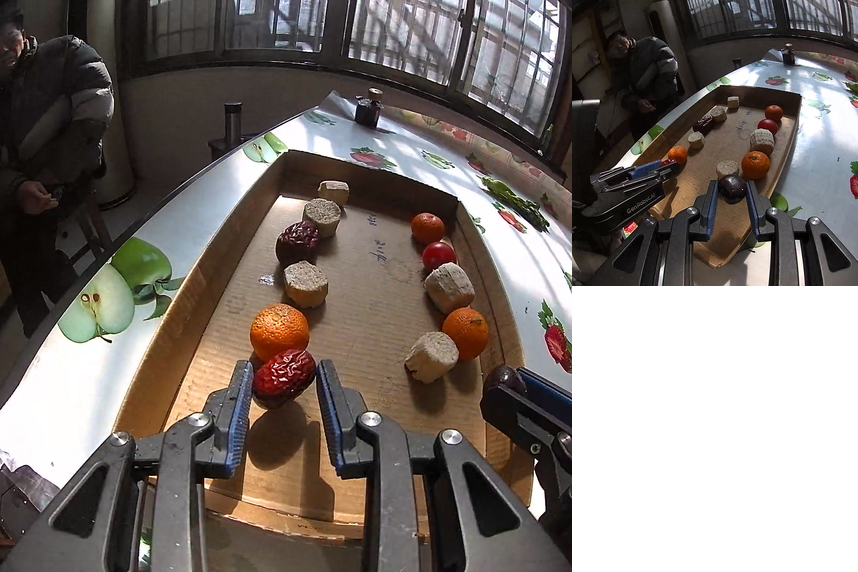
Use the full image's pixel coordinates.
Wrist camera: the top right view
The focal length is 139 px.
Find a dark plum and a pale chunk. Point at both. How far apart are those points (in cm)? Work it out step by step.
Dark plum: pixel (732, 189), depth ≈ 11.2 cm
Pale chunk: pixel (727, 168), depth ≈ 16.9 cm
Difference across the image ≈ 1.1 cm
Depth difference = 16.9 − 11.2 = 5.7 cm
Distance = √(difference across the image² + depth difference²) = √(1.1² + 5.7²) = 5.8 cm
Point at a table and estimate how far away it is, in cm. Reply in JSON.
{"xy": [834, 127], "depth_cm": 20.9}
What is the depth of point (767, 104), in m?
0.286
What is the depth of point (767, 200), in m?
0.095
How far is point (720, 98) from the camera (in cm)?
33.7
